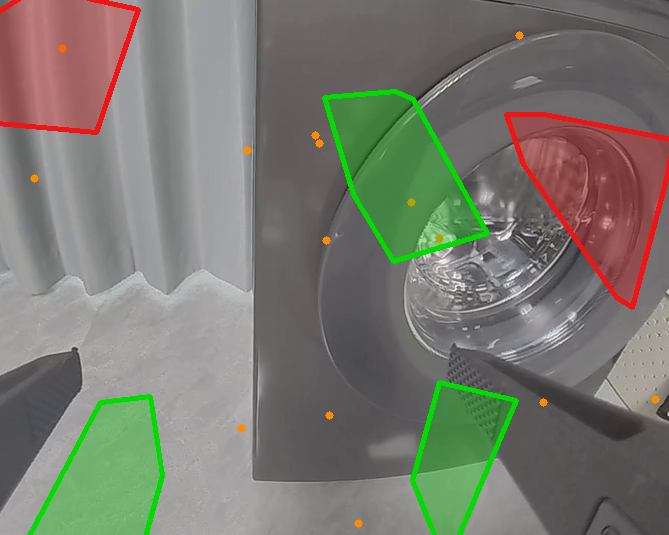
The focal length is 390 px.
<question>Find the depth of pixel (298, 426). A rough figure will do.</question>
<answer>54 cm</answer>
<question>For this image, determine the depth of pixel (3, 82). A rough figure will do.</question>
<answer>59 cm</answer>
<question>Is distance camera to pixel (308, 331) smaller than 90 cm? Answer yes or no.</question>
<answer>Yes</answer>
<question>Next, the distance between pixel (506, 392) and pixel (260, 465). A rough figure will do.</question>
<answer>60 cm</answer>
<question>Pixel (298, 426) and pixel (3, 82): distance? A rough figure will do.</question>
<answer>89 cm</answer>
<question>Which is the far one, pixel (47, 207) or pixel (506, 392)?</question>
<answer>Pixel (47, 207)</answer>
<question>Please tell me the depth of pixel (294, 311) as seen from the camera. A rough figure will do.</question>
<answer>41 cm</answer>
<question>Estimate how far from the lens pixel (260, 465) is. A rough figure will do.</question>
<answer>60 cm</answer>
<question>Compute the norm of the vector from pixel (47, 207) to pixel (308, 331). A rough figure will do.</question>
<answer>81 cm</answer>
